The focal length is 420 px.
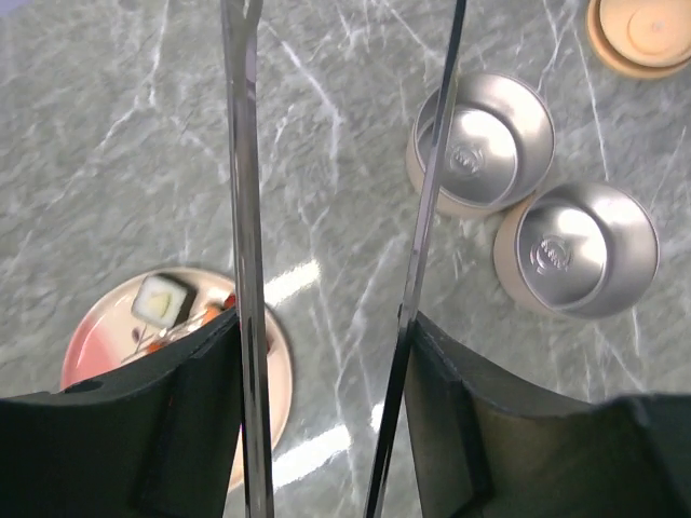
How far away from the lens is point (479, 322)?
0.393 meters

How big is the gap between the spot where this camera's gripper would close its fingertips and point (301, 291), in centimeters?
25.0

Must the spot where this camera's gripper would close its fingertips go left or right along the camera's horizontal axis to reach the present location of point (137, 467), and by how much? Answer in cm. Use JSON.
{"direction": "left", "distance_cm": 2.7}

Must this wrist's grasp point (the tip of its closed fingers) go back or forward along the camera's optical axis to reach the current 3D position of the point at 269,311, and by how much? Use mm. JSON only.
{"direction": "forward", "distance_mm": 245}

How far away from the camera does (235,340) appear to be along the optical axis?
0.121 metres

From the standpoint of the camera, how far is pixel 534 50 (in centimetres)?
41.3

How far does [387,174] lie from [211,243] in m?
0.180

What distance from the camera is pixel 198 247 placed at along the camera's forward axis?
40.1cm

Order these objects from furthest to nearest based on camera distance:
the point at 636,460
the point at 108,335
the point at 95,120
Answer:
the point at 95,120, the point at 108,335, the point at 636,460

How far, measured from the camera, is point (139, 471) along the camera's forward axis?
0.221 feet

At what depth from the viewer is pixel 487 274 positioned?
0.396m

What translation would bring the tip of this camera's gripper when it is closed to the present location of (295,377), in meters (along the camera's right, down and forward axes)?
(-0.039, 0.089, 0.241)

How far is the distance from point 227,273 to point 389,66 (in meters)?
0.255

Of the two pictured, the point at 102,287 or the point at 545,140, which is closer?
the point at 545,140

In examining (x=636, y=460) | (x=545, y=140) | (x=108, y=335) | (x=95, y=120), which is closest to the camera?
(x=636, y=460)

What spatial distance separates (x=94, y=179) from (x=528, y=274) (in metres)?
0.424

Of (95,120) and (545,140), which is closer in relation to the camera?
(545,140)

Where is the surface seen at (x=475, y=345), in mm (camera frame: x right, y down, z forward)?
(122, 78, 392)

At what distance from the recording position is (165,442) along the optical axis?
0.076 meters

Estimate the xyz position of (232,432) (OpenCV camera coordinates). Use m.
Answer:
(-0.032, 0.049, 0.120)

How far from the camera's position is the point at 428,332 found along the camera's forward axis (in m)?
0.113

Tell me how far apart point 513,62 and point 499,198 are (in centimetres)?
14.0

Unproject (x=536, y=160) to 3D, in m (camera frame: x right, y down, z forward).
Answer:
(0.166, -0.088, 0.364)

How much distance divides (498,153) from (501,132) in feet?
0.065

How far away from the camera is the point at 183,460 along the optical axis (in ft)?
0.278

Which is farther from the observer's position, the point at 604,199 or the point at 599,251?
the point at 599,251

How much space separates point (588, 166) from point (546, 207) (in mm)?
68
